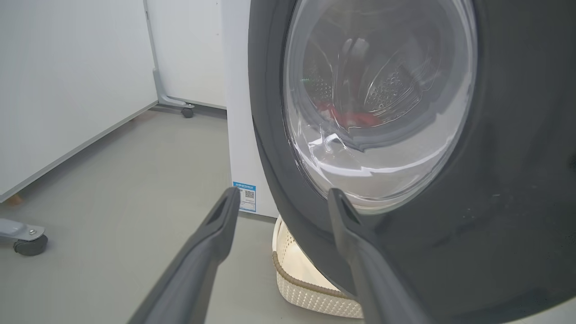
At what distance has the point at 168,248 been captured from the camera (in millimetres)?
549

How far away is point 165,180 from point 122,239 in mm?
253

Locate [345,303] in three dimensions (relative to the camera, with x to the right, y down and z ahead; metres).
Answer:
(0.101, 0.230, 0.385)

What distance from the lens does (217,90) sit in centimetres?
96.2

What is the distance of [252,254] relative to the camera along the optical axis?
22.58 inches

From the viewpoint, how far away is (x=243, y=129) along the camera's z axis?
1.574 ft

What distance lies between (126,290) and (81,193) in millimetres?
401

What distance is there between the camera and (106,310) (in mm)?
412

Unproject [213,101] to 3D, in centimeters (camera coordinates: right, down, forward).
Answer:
(-34.3, -33.1, 99.9)

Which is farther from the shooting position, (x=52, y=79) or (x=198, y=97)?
(x=198, y=97)

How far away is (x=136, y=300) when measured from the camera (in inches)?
17.20

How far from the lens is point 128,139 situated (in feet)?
3.042

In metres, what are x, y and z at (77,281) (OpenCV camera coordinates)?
(-0.454, 0.232, 0.444)

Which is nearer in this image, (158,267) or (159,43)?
(158,267)

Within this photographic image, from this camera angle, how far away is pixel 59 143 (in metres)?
0.651

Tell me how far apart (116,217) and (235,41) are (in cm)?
57.2

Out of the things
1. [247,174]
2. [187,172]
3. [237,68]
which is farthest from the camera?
[187,172]

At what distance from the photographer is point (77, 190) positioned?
65.5 cm

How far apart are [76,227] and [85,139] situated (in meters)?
0.347

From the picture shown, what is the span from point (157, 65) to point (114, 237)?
76.5 cm

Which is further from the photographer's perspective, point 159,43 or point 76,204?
point 159,43

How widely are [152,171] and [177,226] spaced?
295 mm

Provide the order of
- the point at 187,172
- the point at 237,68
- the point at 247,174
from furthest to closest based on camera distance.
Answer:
1. the point at 187,172
2. the point at 247,174
3. the point at 237,68
